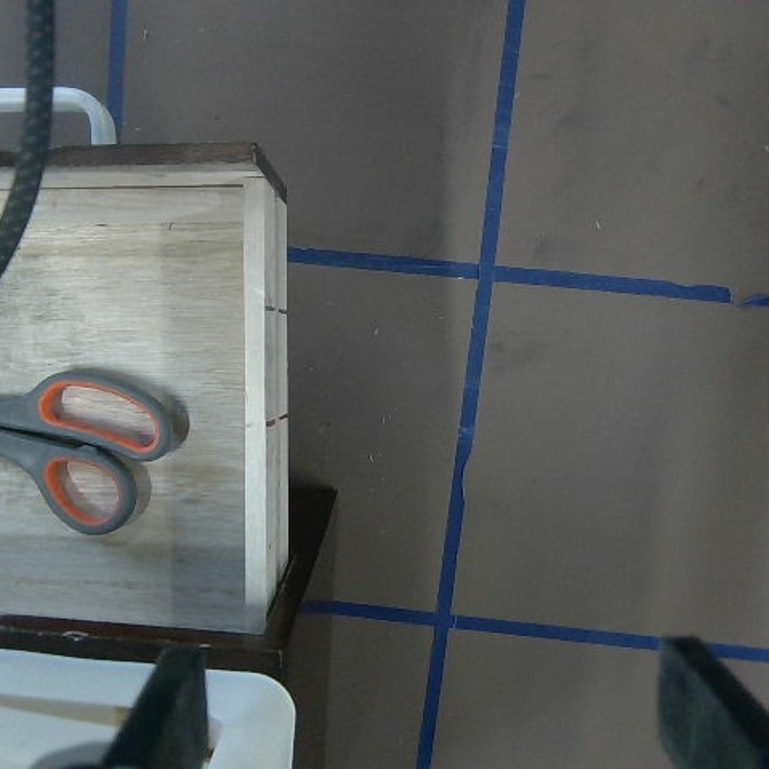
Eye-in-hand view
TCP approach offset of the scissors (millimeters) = 212
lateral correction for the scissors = left
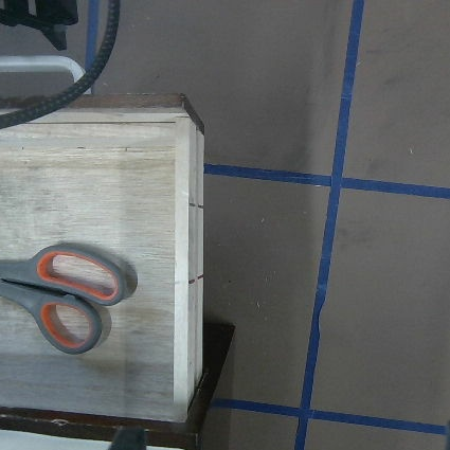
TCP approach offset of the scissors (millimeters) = 209
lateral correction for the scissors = left
